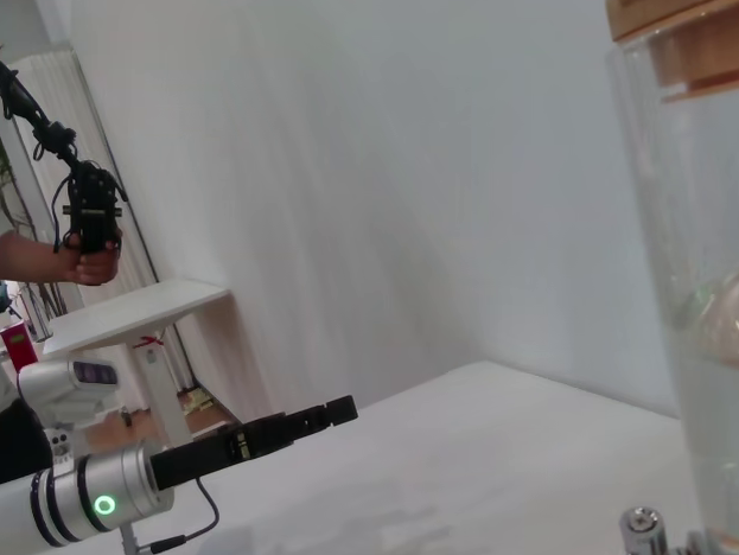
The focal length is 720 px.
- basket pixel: not in view
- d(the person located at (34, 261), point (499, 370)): 28.8 in
